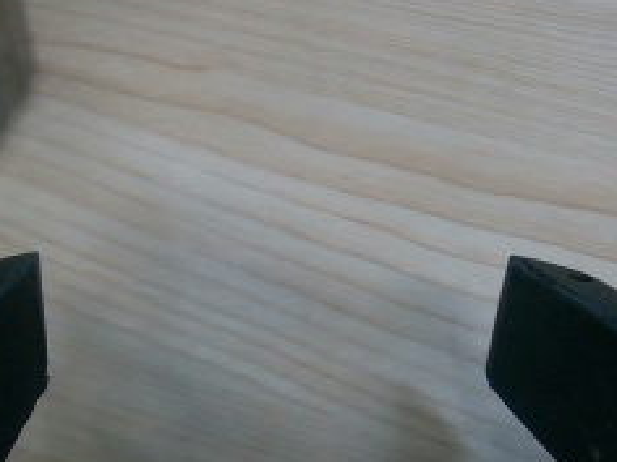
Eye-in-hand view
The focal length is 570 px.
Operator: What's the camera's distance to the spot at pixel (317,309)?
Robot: About 125mm.
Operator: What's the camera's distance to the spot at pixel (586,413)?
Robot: About 80mm.
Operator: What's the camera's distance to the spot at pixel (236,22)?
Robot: About 179mm.
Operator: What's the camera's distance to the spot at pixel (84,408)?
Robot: About 106mm.
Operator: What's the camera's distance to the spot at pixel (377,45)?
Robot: About 178mm.
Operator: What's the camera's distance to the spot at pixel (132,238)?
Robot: About 130mm.
